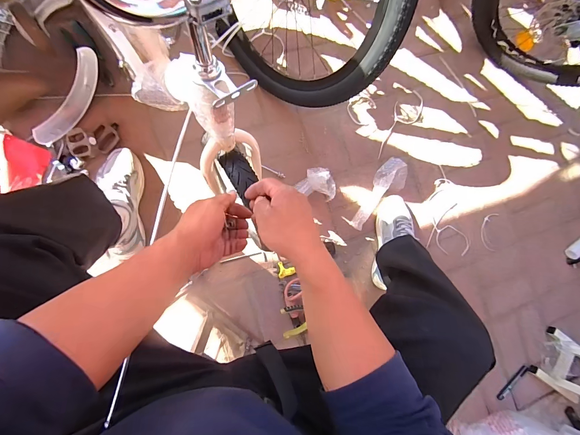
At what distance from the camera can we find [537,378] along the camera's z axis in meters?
0.939

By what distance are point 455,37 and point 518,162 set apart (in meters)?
0.469

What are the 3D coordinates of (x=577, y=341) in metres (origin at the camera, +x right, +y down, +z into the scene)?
(0.948, 0.410, 0.968)

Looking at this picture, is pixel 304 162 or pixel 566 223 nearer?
pixel 304 162

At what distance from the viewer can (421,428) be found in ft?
1.026

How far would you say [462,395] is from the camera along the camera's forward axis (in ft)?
1.355

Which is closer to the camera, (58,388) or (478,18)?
(58,388)

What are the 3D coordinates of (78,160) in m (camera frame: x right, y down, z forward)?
(-0.525, -0.143, 0.730)

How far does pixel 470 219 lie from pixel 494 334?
1.286 feet

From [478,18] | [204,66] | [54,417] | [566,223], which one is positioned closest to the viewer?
[54,417]

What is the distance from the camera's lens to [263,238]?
1.259 feet

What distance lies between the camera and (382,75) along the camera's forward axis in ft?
3.066

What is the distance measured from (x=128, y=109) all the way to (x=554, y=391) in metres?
1.542

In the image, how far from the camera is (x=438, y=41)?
969mm

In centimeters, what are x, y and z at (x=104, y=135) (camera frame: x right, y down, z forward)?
(-46.5, -20.6, 73.6)

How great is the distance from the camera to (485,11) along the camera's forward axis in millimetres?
879

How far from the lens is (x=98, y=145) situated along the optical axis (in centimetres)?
72.9

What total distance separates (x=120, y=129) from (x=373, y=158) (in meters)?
0.722

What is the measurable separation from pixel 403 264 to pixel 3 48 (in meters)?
1.094

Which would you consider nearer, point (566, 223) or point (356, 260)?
point (356, 260)

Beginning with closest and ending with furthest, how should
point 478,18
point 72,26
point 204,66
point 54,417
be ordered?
point 54,417 < point 204,66 < point 72,26 < point 478,18

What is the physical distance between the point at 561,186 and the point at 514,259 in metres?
0.323

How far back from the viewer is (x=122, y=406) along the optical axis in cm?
35.4
